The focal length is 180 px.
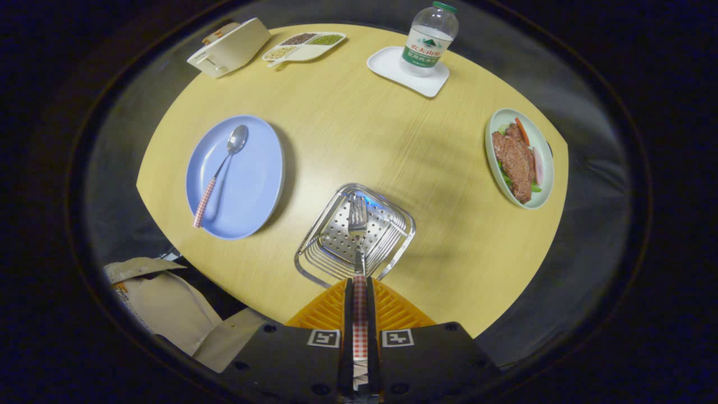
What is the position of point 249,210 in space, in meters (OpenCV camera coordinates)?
(-0.176, 0.001, 0.247)

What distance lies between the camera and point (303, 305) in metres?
0.265

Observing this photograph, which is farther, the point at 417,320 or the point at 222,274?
the point at 222,274

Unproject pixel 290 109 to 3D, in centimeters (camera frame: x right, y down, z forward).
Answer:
(-11.9, -18.6, 24.0)

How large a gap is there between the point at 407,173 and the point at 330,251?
0.167 meters

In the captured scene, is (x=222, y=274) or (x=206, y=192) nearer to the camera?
(x=206, y=192)

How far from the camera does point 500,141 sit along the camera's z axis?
0.213 meters

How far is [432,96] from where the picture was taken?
23.0cm

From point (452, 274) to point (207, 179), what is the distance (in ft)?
1.526

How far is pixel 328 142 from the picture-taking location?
24.7cm

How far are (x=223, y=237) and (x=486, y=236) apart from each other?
0.425m

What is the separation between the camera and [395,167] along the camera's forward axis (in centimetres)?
25.1

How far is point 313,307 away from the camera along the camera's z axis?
0.306 ft

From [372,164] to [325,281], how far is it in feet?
0.697

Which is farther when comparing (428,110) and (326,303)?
(428,110)

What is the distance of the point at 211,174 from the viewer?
23.7 cm

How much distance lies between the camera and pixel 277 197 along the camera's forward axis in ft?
0.722
